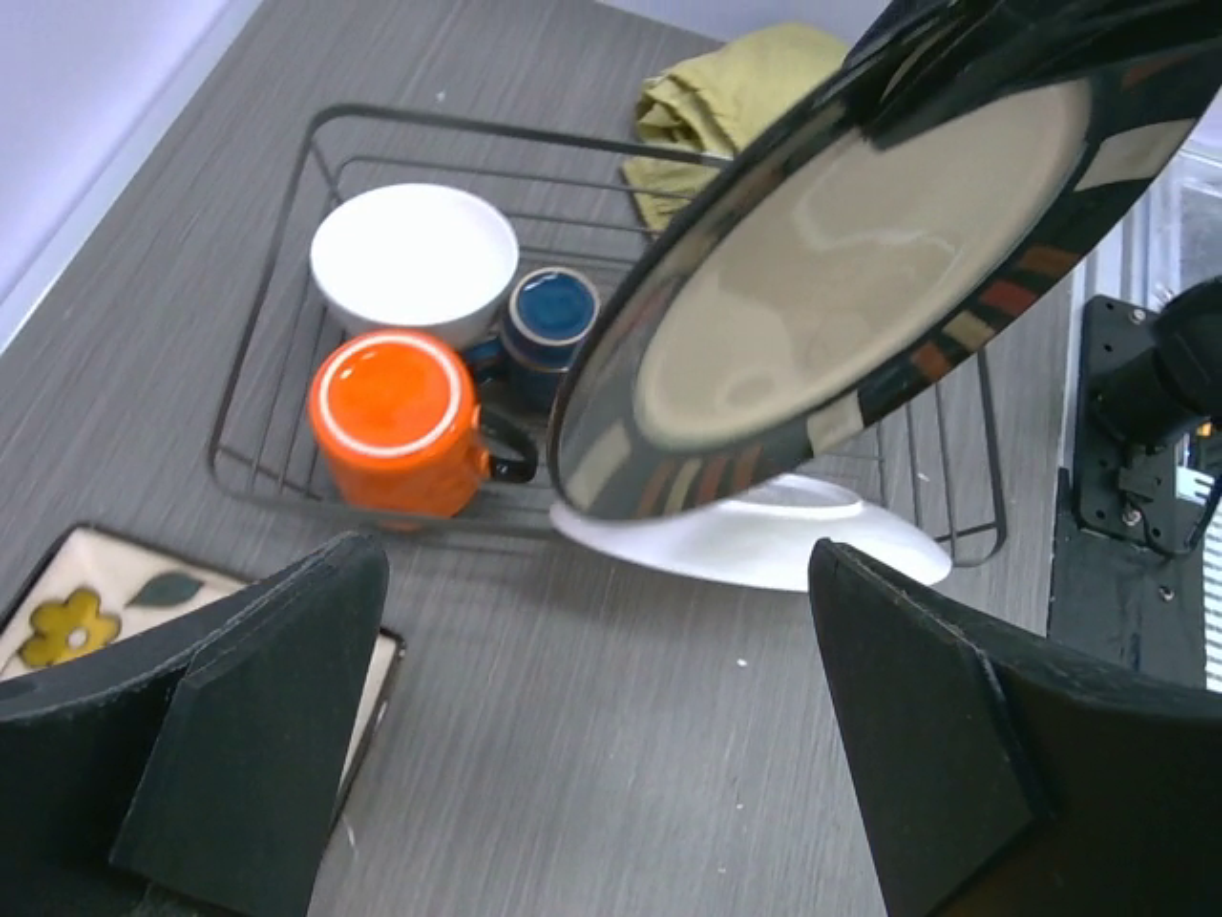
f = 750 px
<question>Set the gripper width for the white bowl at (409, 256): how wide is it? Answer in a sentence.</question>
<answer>The span of the white bowl at (409, 256) from edge to edge is 114 millimeters.</answer>
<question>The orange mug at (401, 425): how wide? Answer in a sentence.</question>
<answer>The width of the orange mug at (401, 425) is 81 millimeters.</answer>
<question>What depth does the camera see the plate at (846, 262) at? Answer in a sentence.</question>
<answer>Seen from the camera, the plate at (846, 262) lies at a depth of 225 millimeters.</answer>
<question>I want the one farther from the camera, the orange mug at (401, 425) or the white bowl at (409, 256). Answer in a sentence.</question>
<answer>Of the orange mug at (401, 425) and the white bowl at (409, 256), the one farther from the camera is the white bowl.</answer>
